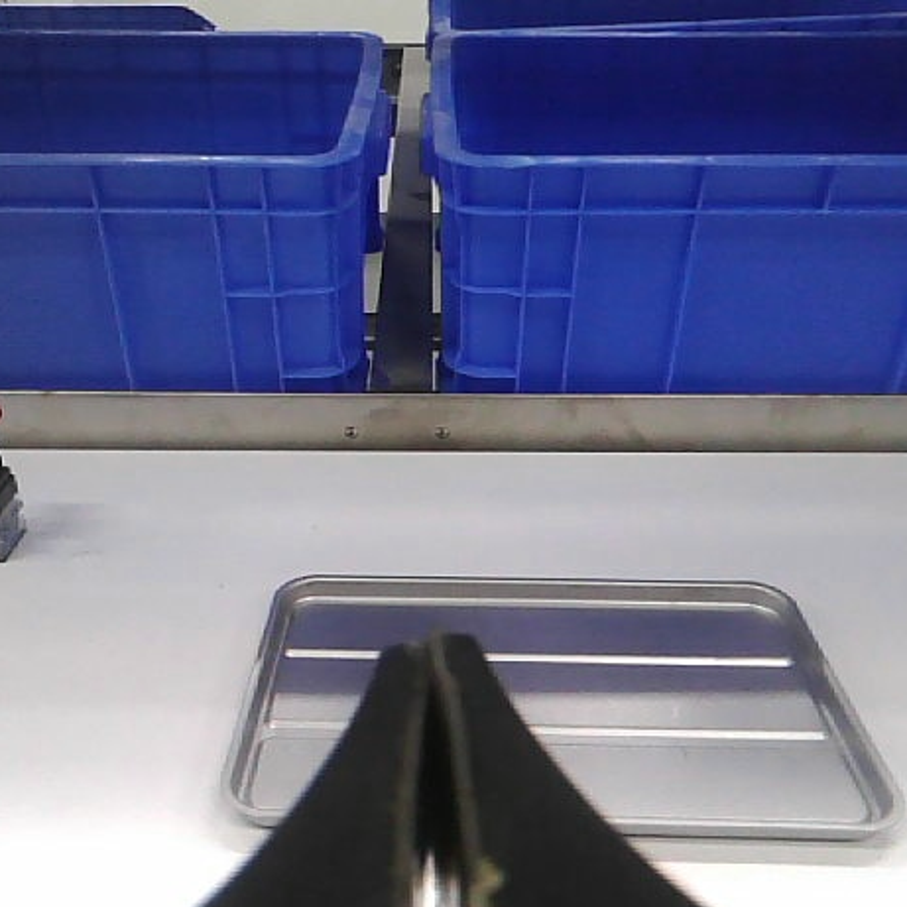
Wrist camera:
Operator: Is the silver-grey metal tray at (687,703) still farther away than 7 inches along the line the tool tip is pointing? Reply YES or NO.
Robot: YES
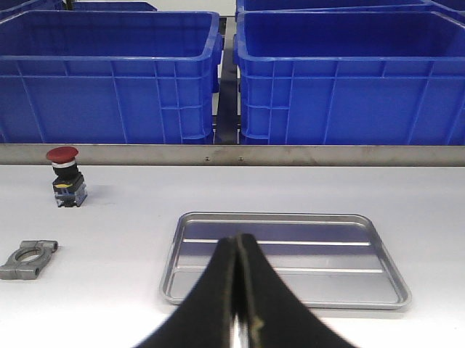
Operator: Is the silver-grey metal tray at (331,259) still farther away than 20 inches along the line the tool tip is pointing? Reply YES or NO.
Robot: NO
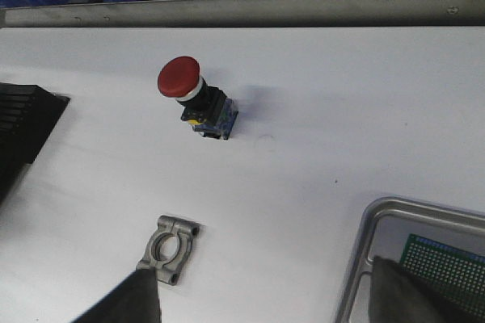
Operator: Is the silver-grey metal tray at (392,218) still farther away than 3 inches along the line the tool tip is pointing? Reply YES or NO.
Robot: YES
